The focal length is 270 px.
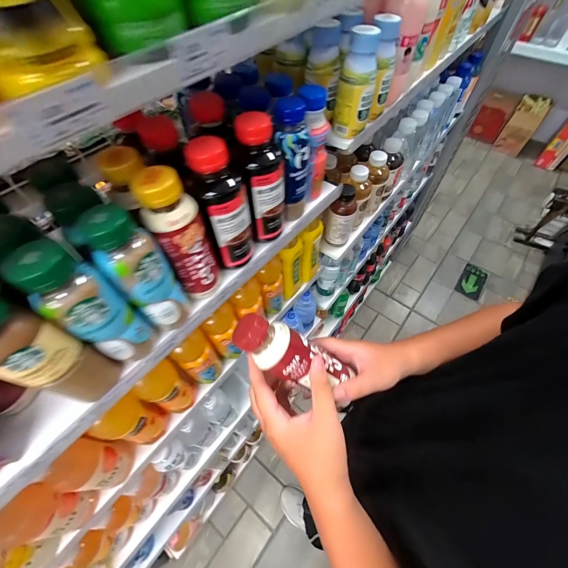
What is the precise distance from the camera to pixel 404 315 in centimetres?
172.7

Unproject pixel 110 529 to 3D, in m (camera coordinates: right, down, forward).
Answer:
(-0.338, 0.479, 0.535)

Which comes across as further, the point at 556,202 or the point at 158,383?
the point at 556,202

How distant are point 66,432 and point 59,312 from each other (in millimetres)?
147

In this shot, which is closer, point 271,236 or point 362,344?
point 362,344

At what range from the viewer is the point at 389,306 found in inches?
69.43

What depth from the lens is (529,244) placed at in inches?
80.06

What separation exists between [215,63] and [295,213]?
0.26 m

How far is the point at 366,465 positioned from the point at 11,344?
1.404ft

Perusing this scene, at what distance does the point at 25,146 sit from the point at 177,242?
5.34 inches

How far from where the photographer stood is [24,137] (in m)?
0.15

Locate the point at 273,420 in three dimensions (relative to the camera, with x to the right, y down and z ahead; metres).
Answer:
(-0.011, 0.142, 0.284)

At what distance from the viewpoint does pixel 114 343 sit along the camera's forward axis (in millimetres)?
283

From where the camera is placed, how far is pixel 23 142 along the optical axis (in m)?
0.15

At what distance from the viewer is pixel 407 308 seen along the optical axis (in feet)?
5.76

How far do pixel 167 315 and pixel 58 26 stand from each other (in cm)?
24.7

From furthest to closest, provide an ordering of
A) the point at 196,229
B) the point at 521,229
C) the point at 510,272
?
the point at 521,229, the point at 510,272, the point at 196,229

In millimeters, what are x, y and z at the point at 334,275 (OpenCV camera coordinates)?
(156, -25, 841)

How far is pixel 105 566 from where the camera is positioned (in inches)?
22.78

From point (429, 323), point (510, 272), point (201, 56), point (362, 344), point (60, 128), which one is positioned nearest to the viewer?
point (60, 128)

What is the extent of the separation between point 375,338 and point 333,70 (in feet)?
4.84

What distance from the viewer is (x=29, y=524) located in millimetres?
348

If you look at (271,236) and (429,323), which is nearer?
(271,236)
